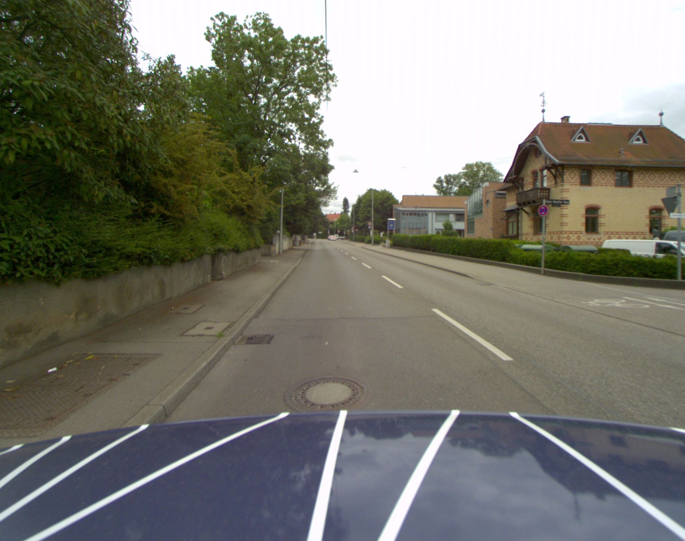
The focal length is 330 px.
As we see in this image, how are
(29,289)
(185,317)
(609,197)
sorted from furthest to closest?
1. (609,197)
2. (185,317)
3. (29,289)

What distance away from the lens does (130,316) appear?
235 inches

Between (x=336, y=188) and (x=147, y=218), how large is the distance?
32484 millimetres

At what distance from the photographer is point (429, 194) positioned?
2534 inches

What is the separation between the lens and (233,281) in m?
11.5

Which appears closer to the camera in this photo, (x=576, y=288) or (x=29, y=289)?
(x=29, y=289)

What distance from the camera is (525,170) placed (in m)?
28.6

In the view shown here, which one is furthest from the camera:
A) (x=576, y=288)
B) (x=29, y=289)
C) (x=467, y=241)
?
(x=467, y=241)

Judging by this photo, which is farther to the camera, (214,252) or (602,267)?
(602,267)

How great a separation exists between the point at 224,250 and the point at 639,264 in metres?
13.9

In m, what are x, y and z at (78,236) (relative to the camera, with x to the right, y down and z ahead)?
(-3.40, -0.44, 4.26)

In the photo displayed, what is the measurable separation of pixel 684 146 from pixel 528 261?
78.4 ft

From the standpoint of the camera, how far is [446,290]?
8825 millimetres

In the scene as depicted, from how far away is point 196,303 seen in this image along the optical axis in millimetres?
7660

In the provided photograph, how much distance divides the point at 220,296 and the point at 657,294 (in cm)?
1126

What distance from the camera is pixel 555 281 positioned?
35.5ft

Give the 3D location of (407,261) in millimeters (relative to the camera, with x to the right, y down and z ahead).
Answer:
(3291, -476, 16853)

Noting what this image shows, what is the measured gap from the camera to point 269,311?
7.66 metres

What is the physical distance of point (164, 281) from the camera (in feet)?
23.7

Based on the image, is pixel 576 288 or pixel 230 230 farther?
pixel 230 230

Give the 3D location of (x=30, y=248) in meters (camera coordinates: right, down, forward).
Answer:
(-3.35, -0.24, 3.55)

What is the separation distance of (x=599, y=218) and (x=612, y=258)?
16.8 metres

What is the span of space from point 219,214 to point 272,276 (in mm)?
3118
